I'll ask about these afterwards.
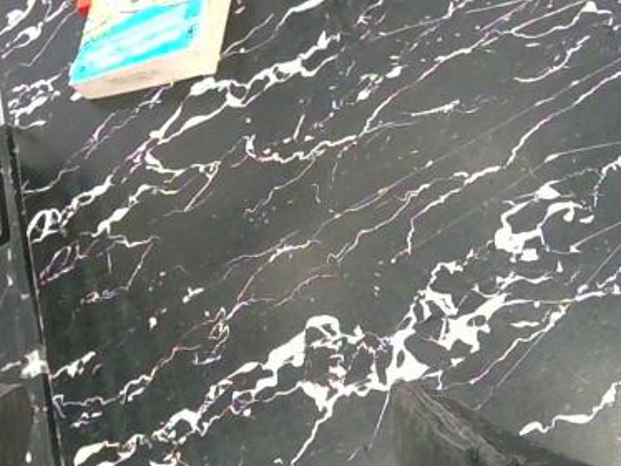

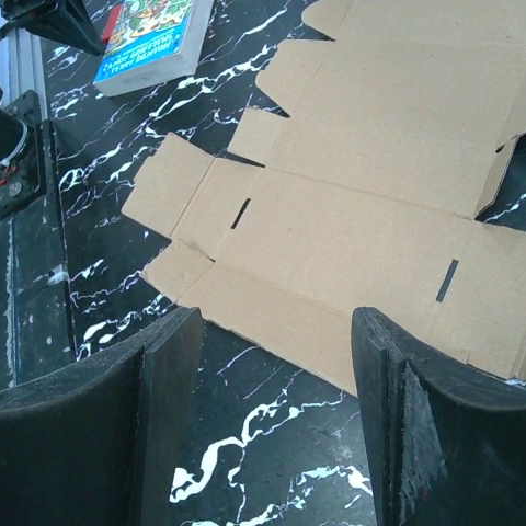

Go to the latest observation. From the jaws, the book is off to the left as seen in the photo.
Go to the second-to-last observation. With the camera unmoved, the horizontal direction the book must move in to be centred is right.
